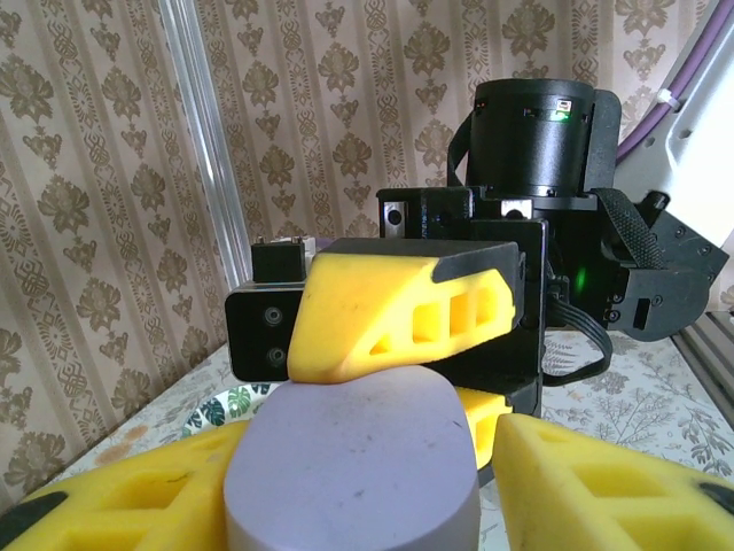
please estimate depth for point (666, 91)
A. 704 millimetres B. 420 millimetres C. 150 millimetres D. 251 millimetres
D

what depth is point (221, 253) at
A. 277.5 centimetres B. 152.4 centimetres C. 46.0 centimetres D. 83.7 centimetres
D

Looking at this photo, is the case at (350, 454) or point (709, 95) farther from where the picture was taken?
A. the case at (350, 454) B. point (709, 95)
B

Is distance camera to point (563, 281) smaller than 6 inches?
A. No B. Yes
A

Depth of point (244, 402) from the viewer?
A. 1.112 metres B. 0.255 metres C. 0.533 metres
C

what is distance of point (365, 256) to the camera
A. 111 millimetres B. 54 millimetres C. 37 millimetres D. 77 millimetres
A

